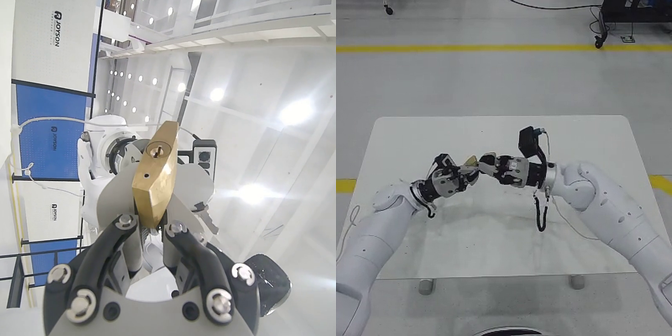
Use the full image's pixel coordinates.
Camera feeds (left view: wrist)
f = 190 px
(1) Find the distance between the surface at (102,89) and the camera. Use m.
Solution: about 11.539 meters
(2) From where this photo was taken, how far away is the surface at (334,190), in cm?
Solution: about 523.5 centimeters
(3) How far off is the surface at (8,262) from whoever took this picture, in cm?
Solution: about 269.2 centimeters
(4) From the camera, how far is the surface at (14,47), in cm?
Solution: about 221.0 centimeters
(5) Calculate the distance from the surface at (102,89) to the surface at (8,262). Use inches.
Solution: about 433.2 inches
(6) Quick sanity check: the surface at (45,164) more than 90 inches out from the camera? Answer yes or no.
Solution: yes
